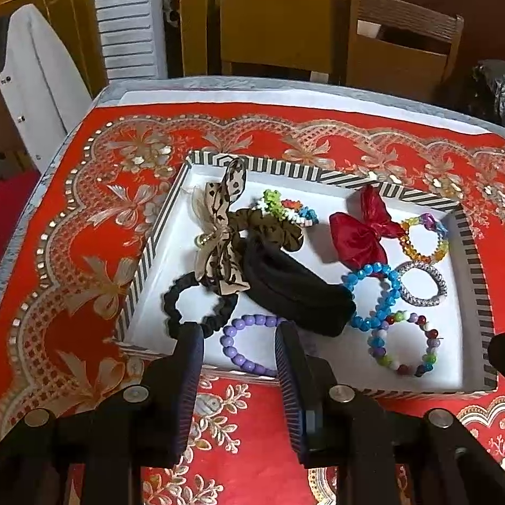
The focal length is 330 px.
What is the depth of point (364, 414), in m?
0.068
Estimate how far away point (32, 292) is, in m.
0.287
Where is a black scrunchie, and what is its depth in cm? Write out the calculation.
Location: (283, 287)
Opposite edges: (242, 260), (346, 322)
Apparent size = √((346 - 242)² + (322 - 260)²) = 121 px
Real size ≈ 9.9 cm
Distance from the camera = focal length · real size / apparent size = 330 · 9.9 / 121 = 27.0 cm
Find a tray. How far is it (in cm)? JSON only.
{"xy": [462, 318], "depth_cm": 28.3}
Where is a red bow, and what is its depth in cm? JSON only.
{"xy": [355, 238], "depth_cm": 30.5}
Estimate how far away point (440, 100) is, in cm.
84.9
